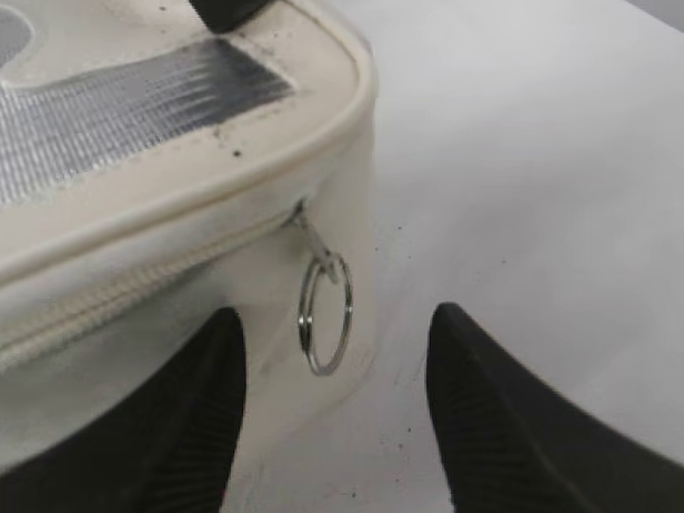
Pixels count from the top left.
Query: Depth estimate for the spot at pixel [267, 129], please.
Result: approximately 9.5 cm
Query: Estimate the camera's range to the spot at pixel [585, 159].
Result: approximately 26.0 cm
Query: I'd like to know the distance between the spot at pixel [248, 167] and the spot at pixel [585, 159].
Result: approximately 21.7 cm
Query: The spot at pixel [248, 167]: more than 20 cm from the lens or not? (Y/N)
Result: N
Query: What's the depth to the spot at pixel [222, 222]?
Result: approximately 9.1 cm
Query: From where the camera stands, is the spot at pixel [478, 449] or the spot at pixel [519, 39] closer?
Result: the spot at pixel [478, 449]
